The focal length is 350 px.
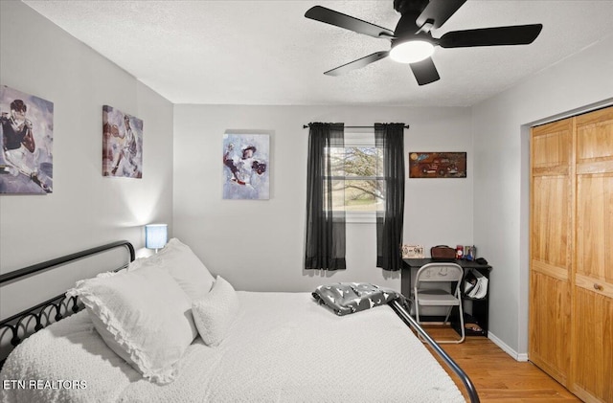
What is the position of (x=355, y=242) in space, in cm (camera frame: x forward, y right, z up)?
(424, 59, -50)

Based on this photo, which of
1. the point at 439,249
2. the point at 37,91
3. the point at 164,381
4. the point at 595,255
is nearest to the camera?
the point at 164,381

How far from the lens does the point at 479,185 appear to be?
161 inches

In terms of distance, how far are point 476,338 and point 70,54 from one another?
444cm

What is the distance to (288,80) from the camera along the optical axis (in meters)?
3.27

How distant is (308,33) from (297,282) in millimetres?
2843

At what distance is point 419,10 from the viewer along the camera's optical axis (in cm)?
177

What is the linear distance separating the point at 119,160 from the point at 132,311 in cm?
163

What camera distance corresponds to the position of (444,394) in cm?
159

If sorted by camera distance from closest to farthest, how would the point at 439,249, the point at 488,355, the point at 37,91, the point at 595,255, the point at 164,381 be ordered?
the point at 164,381 → the point at 37,91 → the point at 595,255 → the point at 488,355 → the point at 439,249

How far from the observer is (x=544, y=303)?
10.0 ft

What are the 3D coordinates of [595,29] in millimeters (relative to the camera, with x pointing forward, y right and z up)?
(2211, 1809, 1080)

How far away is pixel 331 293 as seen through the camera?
2.77m

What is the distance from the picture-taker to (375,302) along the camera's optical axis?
274 centimetres

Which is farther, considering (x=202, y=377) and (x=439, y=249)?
(x=439, y=249)

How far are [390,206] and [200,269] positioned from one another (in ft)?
7.86

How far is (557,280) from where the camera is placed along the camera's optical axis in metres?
2.90

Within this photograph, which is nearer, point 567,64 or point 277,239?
point 567,64

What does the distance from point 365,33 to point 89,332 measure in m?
1.99

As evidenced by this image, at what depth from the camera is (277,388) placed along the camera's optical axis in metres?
1.63

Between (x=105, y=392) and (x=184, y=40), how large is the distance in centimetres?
212

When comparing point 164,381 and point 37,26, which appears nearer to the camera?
point 164,381

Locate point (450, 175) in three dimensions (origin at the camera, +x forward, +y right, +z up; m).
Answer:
(4.24, 1.73, 0.31)
